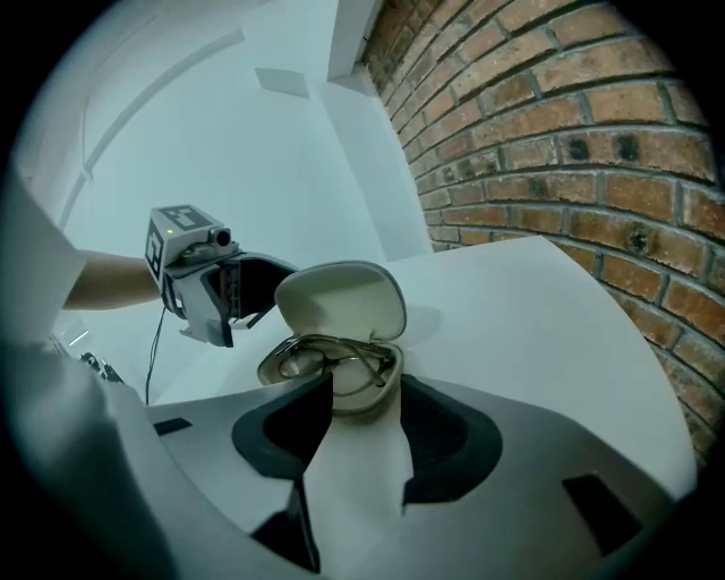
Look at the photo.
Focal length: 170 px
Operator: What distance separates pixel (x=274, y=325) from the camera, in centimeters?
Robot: 35.6 cm
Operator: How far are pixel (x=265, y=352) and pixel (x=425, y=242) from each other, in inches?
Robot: 25.1 in
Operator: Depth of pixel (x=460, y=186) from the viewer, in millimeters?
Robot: 369 mm
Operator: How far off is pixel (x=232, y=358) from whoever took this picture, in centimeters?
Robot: 29.5 cm
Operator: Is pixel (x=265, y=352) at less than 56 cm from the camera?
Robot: Yes
